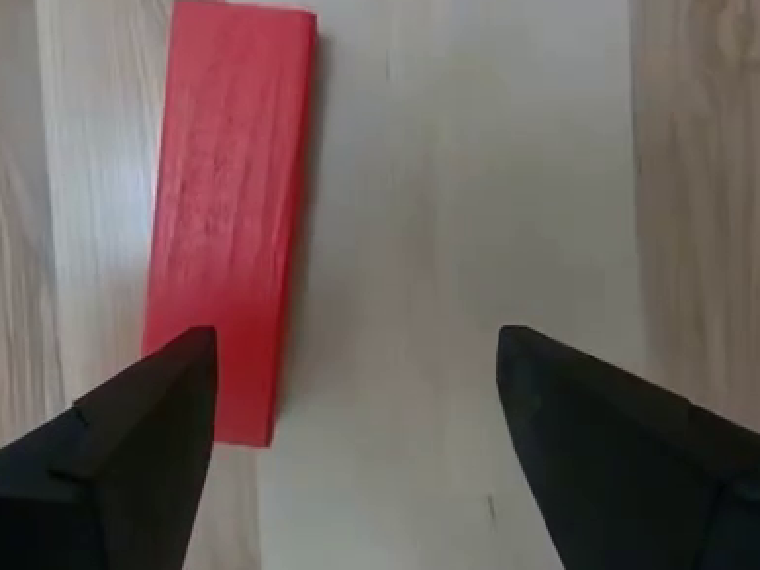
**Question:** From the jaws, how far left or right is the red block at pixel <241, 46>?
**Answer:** 2.1 centimeters left to line up with the red block at pixel <241, 46>.

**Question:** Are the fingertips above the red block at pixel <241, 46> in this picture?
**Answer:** No.

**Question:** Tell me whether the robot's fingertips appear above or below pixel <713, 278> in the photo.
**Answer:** The robot's fingertips appear below pixel <713, 278> in the photo.

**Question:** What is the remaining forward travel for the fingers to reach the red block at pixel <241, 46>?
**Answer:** Estimated 3.4 centimeters.

